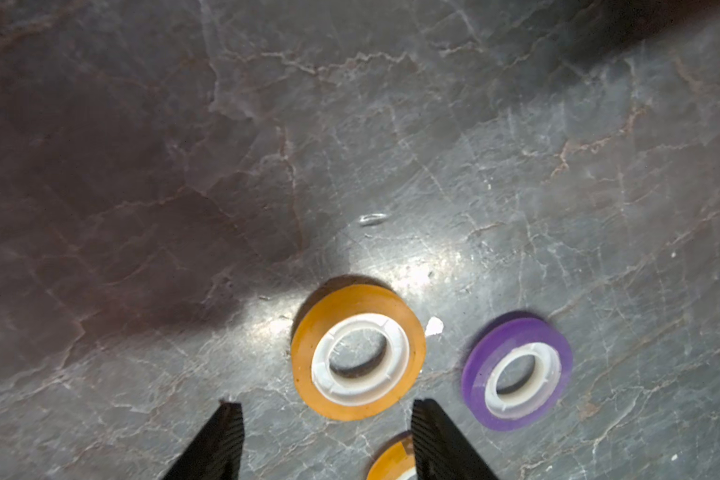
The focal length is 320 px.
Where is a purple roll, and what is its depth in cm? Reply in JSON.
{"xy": [521, 337], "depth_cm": 14.0}
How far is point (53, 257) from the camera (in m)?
0.100
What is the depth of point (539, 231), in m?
0.134
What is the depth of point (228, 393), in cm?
12.6
